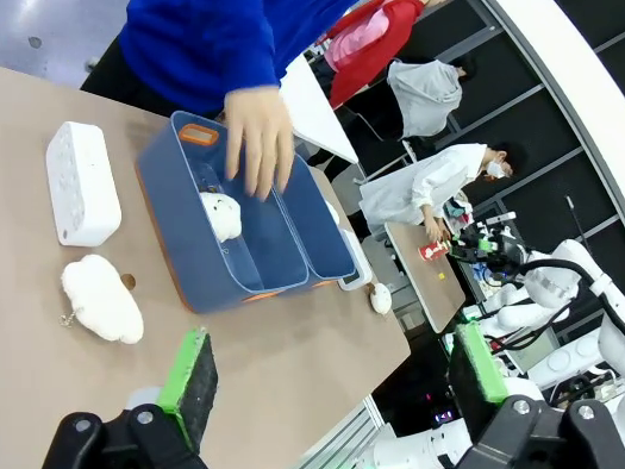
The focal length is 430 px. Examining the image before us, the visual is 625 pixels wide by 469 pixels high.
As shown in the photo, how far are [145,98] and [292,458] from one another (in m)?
0.724

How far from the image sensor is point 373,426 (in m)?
1.039

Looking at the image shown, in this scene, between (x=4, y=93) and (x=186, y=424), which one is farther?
(x=4, y=93)

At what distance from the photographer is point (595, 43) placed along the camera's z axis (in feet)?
9.677

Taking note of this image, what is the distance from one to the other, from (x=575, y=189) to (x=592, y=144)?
45.7 cm

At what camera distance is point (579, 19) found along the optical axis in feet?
9.776

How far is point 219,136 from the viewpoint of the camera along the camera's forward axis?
2.231 ft

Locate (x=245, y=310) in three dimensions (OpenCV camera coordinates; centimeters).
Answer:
(-10.2, 11.5, 65.0)

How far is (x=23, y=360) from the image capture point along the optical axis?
320mm

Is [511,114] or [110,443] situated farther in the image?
[511,114]

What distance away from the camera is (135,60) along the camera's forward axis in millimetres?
740

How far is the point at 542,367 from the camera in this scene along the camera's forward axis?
293.5 centimetres

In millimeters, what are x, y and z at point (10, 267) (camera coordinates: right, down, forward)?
(-296, 34, 350)

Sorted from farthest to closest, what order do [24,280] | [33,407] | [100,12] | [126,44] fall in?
[100,12], [126,44], [24,280], [33,407]

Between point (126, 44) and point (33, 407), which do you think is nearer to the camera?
point (33, 407)

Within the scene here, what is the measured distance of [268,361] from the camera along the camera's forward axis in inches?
24.83

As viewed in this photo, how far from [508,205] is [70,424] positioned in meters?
4.085

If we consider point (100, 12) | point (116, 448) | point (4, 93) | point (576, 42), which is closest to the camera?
point (116, 448)

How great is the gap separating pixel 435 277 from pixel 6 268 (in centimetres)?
222.5

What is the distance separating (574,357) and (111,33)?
3.834 meters

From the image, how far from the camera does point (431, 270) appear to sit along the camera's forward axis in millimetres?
2347

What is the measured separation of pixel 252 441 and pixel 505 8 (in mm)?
4019

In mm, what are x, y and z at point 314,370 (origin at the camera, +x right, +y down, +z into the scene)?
(3, 234, 718)
